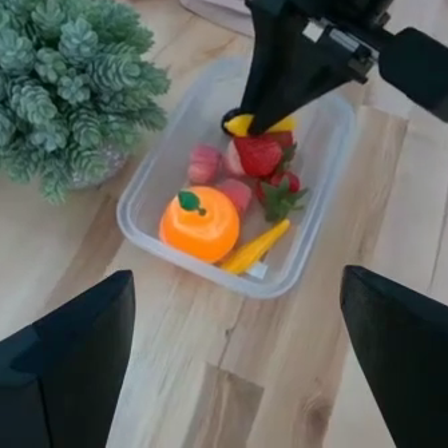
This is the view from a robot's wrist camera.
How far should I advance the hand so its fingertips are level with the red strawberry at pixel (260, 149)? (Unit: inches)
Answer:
8.2in along the approach axis.
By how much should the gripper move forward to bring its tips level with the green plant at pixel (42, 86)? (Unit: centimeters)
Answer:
15.3cm from the fingertips.
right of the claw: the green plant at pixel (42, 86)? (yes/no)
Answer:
No
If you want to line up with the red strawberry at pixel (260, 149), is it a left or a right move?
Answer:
Should be right.
